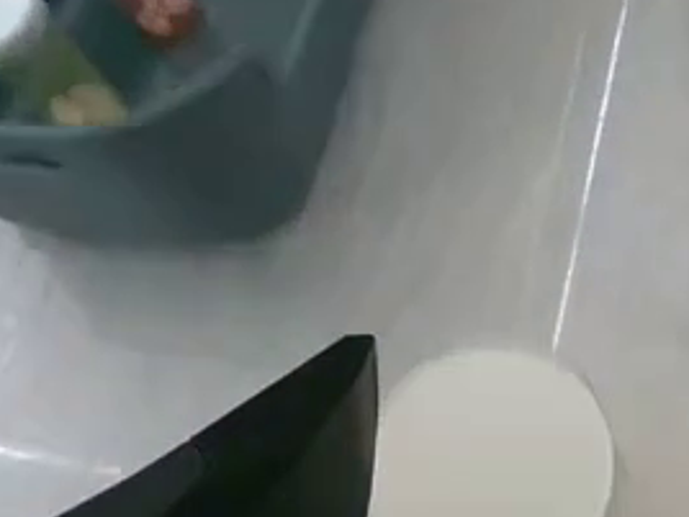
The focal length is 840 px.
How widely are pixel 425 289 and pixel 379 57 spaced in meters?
0.086

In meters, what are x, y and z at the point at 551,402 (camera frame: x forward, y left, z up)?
(0.146, -0.037, -0.026)

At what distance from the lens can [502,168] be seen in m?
0.246

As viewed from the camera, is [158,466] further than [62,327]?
No

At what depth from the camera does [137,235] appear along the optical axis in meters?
0.254

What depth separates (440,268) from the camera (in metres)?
0.238

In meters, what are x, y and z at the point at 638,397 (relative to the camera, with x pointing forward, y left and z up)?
(0.206, -0.075, -0.036)

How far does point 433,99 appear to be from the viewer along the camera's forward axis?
264 millimetres

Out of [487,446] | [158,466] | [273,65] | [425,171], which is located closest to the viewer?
[158,466]

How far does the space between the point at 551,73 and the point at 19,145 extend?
152 millimetres

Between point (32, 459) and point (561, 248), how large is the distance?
0.522ft

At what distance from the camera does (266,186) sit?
0.236 m

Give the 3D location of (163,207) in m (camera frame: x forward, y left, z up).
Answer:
(0.229, 0.047, 0.014)

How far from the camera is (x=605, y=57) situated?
0.828ft

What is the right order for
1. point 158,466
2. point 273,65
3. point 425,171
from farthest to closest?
point 425,171
point 273,65
point 158,466

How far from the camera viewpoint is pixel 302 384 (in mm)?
92

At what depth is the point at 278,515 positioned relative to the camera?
0.234 ft

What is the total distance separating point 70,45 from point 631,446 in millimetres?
192

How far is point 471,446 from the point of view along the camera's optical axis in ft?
0.482

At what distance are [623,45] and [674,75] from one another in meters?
0.020

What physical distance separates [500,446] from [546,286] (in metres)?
0.089

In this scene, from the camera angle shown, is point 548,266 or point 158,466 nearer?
point 158,466

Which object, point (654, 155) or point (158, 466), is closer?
point (158, 466)
